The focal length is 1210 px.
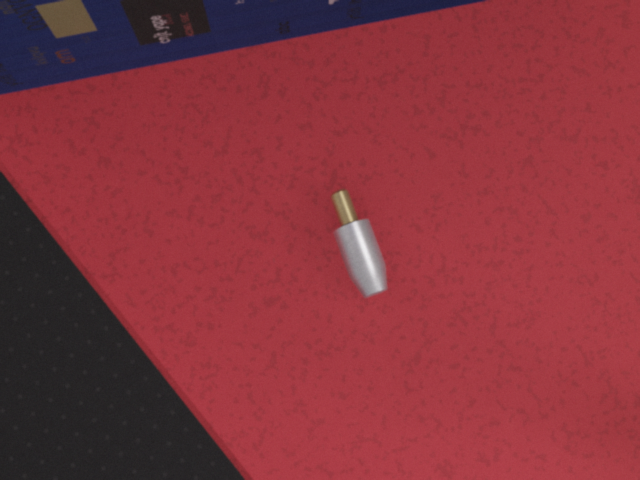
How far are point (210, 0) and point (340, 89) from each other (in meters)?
0.058

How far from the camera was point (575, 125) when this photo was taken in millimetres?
364

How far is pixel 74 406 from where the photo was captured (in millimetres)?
1018

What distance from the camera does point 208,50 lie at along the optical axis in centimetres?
36.3

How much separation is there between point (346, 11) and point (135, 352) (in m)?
0.711

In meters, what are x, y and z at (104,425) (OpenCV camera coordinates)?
(-0.180, 0.155, 1.016)

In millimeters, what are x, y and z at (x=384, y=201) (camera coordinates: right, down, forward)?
(19, -11, 360)

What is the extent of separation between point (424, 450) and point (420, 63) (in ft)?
0.378

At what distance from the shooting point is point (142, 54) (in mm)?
354

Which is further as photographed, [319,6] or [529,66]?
[529,66]

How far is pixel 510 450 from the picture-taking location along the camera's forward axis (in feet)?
1.144

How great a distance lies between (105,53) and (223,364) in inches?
3.77

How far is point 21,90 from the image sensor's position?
0.364 m

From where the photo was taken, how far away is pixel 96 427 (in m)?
1.016

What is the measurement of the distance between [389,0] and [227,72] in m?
0.054

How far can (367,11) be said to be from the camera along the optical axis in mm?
357

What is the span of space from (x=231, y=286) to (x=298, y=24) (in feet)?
0.260

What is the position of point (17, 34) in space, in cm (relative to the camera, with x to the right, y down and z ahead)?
(-8.0, -5.4, 32.0)

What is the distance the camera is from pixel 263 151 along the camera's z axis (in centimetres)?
36.3
